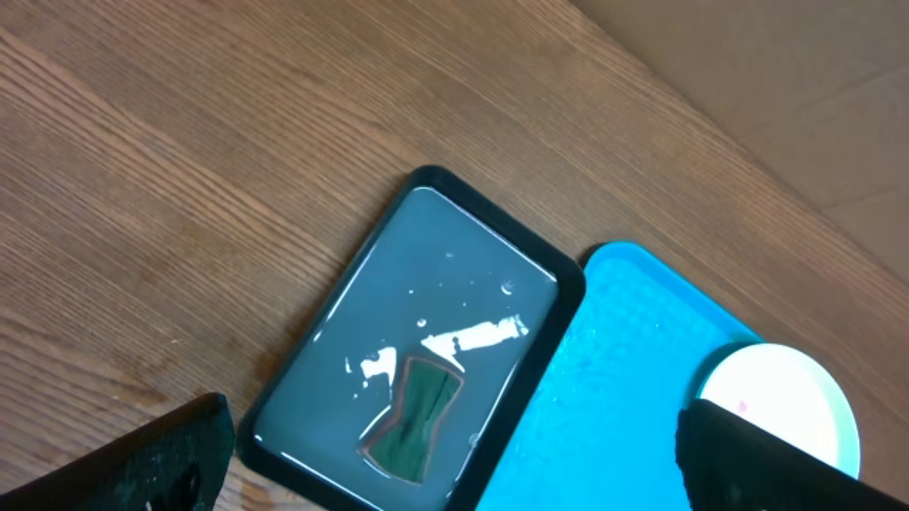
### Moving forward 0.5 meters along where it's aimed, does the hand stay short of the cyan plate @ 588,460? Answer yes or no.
No.

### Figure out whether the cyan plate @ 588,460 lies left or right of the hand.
right

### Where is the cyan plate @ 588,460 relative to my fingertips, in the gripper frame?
Right: 0.122 meters, down: 0.286 meters, forward: 0.230 meters.

